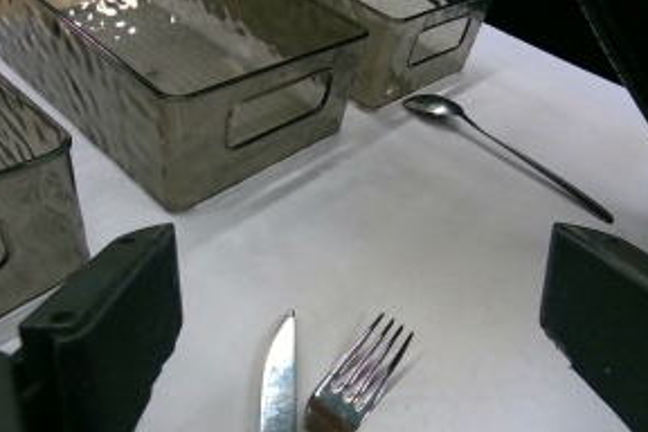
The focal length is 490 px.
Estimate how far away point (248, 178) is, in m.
0.305
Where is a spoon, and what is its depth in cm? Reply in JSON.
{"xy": [435, 106], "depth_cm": 39.8}
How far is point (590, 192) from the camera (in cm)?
36.7
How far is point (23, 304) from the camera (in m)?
0.215
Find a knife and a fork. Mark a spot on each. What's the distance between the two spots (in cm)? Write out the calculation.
Knife: at (280, 379), depth ~ 21.4 cm
Fork: at (349, 392), depth ~ 21.6 cm
Gap across the image ~ 3.1 cm
Depth gap = 21.6 - 21.4 = 0.2 cm
Straight-line distance = sqrt(gap across the image**2 + depth gap**2) = sqrt(3.1**2 + 0.2**2) = 3.1 cm
